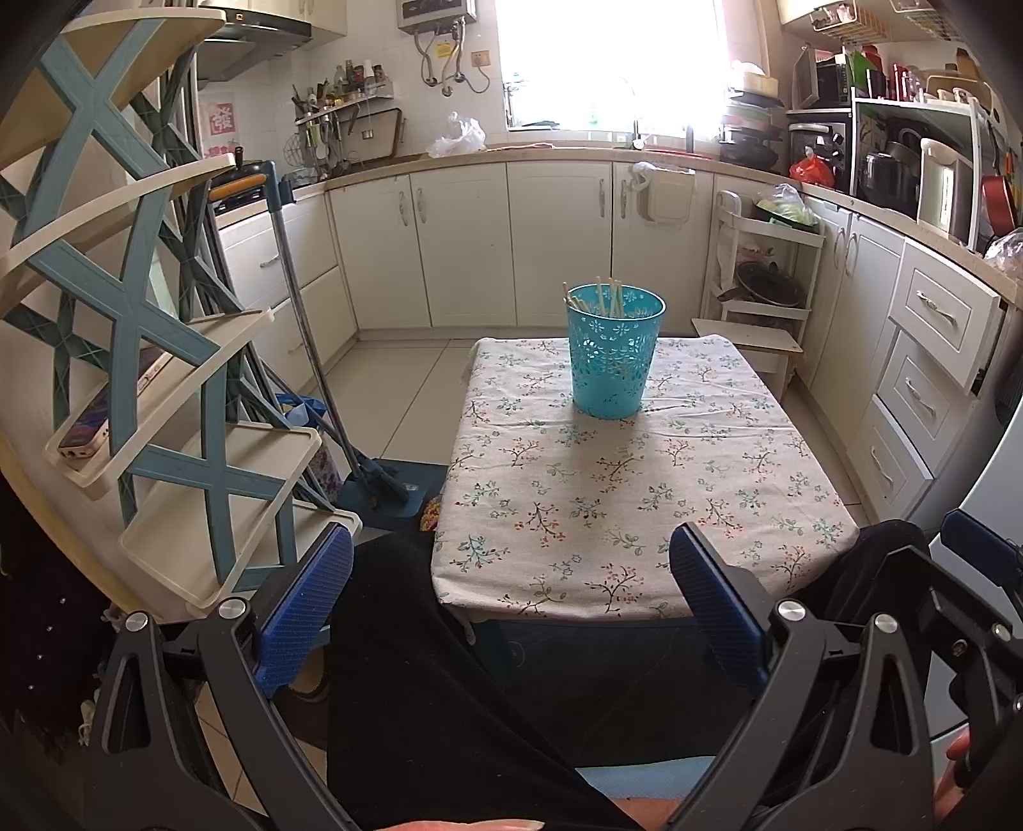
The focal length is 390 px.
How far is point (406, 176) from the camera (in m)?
1.262
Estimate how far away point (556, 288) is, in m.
1.473
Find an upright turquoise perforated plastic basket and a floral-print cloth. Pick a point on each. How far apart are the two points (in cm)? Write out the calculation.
Upright turquoise perforated plastic basket: at (613, 352), depth ≈ 47.5 cm
Floral-print cloth: at (639, 499), depth ≈ 42.9 cm
Gap across the image ≈ 17.6 cm
Depth gap = 47.5 - 42.9 = 4.6 cm
Total distance = √(gap across the image² + depth gap²) = √(17.6² + 4.6²) = 18.2 cm
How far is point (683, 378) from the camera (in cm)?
62.0
